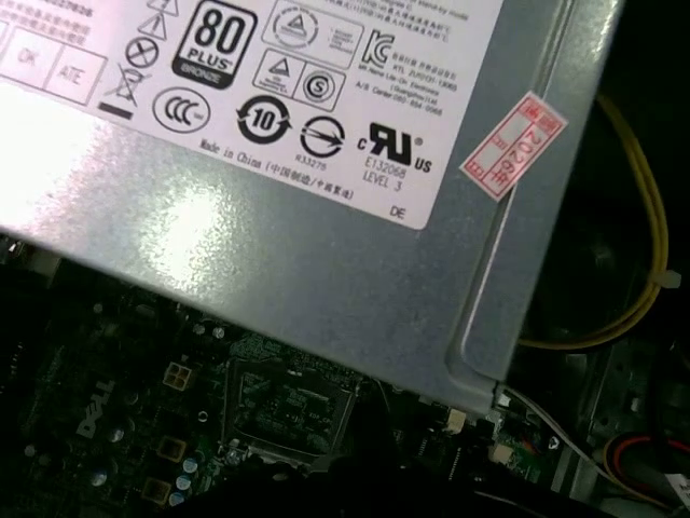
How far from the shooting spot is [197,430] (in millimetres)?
190

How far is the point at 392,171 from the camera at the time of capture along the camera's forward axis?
57mm

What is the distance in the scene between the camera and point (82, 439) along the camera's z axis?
0.620 ft

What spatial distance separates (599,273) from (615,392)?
57 mm

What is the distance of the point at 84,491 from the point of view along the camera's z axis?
18.7cm

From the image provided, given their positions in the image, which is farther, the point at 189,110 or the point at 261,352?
the point at 261,352

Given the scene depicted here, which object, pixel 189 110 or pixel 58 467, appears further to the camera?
pixel 58 467

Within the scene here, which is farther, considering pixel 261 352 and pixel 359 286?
pixel 261 352

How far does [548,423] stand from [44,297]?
0.22 metres

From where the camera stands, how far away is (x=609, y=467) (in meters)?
0.17

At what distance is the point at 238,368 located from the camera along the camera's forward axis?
7.65 inches

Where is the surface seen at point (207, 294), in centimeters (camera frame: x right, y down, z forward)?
(-1.8, 0.4, 5.5)

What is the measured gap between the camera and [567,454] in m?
0.20

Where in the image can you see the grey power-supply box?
(325, 248)

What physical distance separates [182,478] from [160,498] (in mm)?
13

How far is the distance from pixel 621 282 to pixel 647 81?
0.12m

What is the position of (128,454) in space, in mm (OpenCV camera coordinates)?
(-97, 85, 188)

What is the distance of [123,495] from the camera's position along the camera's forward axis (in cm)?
18.7
